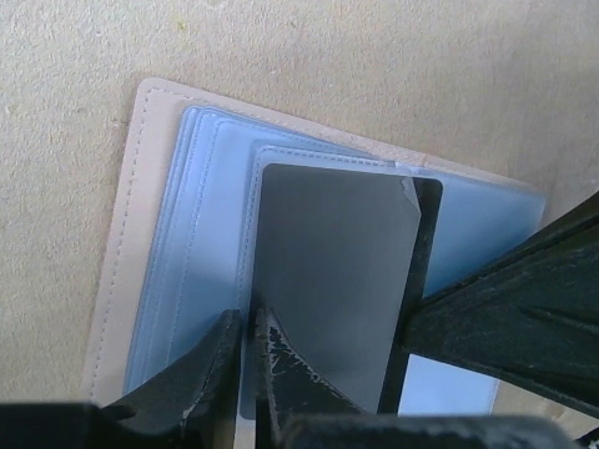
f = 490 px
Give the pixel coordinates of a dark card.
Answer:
x=331, y=270
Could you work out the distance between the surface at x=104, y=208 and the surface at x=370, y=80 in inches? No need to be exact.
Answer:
4in.
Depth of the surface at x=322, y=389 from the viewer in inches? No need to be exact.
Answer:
3in.
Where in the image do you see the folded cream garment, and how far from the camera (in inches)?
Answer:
Not in this picture.
